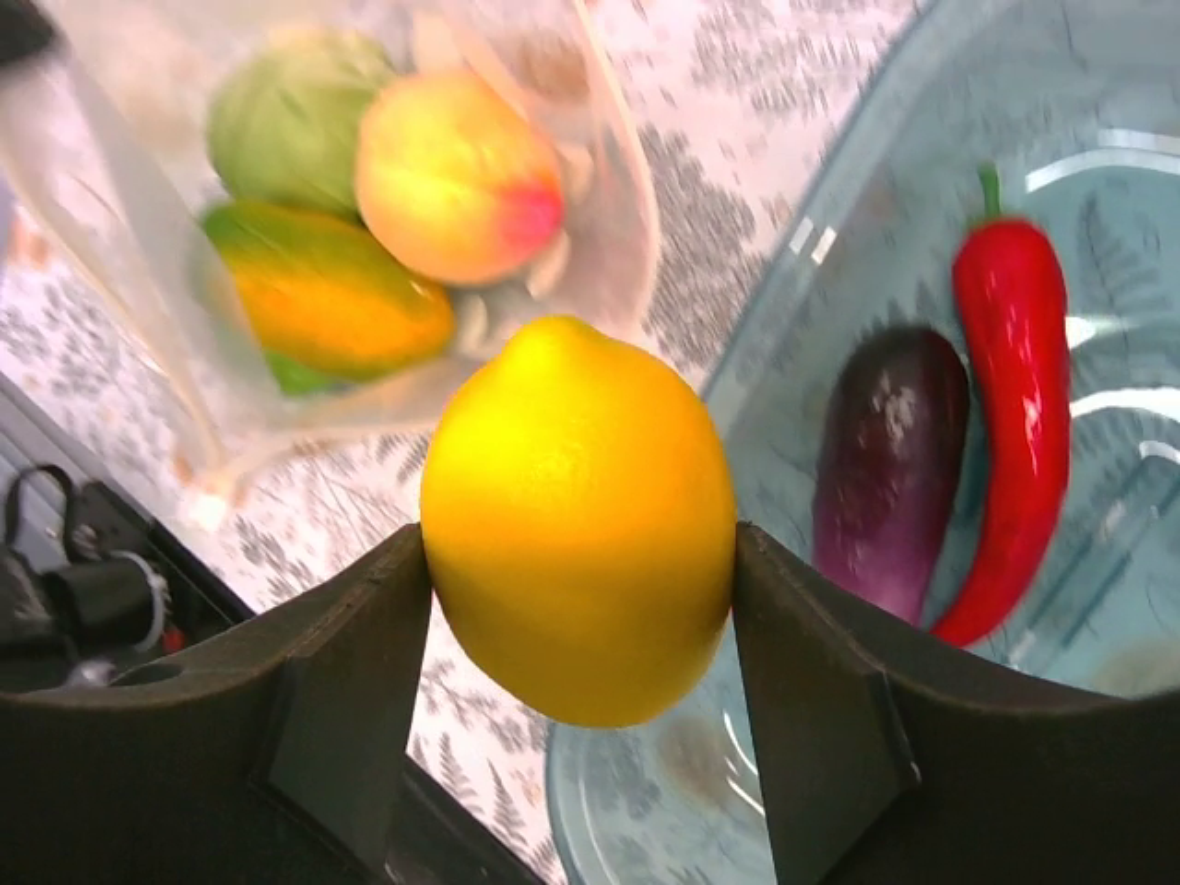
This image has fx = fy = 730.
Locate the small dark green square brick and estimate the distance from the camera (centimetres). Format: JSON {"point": null, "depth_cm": null}
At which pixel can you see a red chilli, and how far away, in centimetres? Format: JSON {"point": [1009, 388], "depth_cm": 22.4}
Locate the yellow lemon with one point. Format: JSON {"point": [576, 519]}
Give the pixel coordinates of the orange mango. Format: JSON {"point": [334, 297]}
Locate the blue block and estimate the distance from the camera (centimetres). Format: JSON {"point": null, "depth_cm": null}
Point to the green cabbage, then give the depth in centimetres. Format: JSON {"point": [297, 115], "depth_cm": 28.8}
